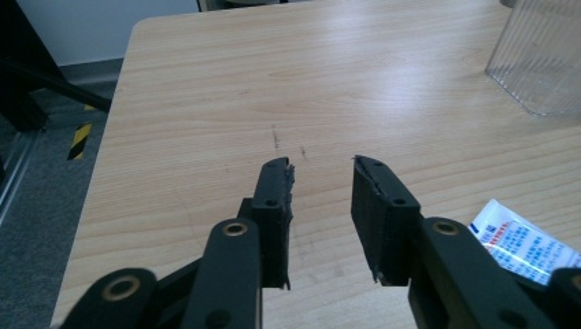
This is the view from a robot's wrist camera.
Input: If I'm looking through this camera, how far away is the spot at pixel column 13, row 170?
Output: Around 1.04 m
Input: Is the camera more than 0.4 m away from the spot at pixel column 192, row 217? (Y/N)
Output: N
Input: At what distance from the camera does the spot at pixel column 540, row 162 appear?
Output: Around 0.24 m
Input: Is it the spot at pixel column 111, row 110 or the spot at pixel column 236, row 229 that's farther from the camera?
Output: The spot at pixel column 111, row 110
